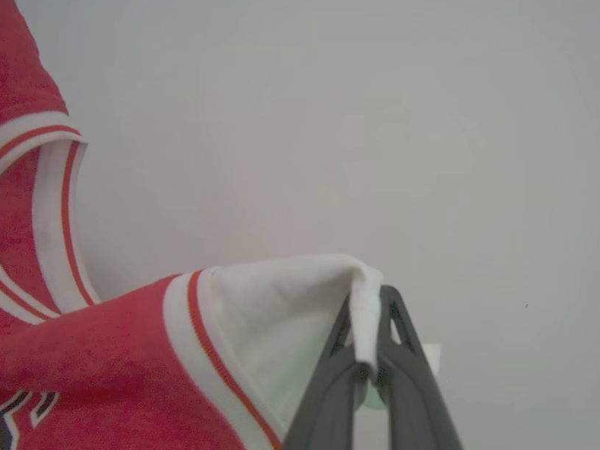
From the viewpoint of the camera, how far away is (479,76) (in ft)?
0.766

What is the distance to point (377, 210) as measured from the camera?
0.987 feet

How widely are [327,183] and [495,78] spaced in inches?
5.55

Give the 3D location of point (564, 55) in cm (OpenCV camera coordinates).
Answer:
(17.5, -11.5, 21.7)

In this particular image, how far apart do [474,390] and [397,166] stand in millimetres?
227

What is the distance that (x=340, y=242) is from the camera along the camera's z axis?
32.2 cm

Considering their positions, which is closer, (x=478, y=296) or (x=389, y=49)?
(x=389, y=49)

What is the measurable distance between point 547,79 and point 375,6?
0.417 ft

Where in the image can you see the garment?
(43, 367)

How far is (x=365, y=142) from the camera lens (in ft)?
0.862

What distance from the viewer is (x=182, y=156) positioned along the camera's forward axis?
0.294 meters

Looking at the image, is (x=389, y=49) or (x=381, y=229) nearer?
(x=389, y=49)

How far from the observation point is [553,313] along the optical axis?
29.2 cm

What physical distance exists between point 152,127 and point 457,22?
0.762ft

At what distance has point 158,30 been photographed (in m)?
0.287

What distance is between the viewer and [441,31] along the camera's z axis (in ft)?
0.767

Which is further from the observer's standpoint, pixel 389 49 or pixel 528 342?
pixel 528 342

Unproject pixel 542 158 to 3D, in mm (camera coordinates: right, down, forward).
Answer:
(174, -49, 238)
